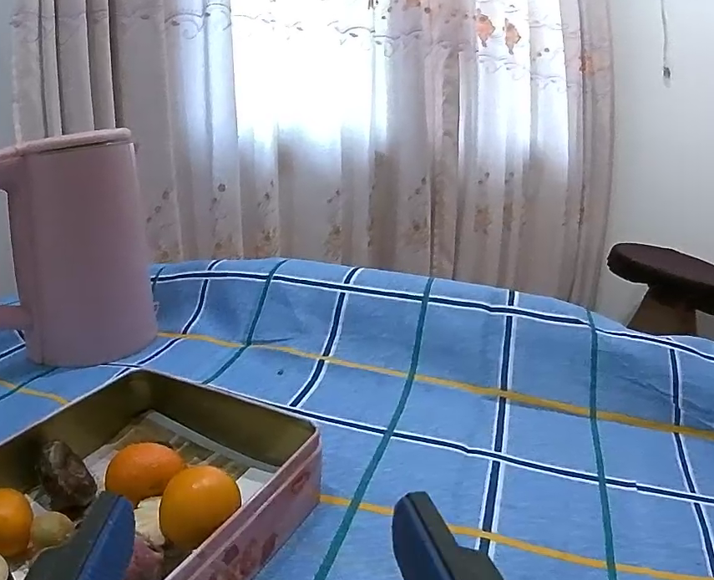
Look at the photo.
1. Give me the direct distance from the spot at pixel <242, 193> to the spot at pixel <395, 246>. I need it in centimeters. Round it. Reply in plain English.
The spot at pixel <395, 246> lies at a distance from the spot at pixel <242, 193> of about 51 centimeters.
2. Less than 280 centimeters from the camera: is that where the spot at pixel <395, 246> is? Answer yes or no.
yes
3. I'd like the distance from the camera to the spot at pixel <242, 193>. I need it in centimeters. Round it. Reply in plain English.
Looking through the camera, the spot at pixel <242, 193> is about 119 centimeters away.
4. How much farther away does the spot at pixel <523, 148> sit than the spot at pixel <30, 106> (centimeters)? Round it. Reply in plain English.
The depth gap between the spot at pixel <30, 106> and the farther spot at pixel <523, 148> is 108 centimeters.
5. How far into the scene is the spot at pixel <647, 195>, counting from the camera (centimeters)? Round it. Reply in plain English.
In camera coordinates, the spot at pixel <647, 195> has a depth of 220 centimeters.
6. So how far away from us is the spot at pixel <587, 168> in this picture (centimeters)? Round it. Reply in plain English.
The distance from the camera to the spot at pixel <587, 168> is 216 centimeters.
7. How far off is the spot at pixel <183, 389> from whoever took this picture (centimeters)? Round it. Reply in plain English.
The depth of the spot at pixel <183, 389> is 31 centimeters.
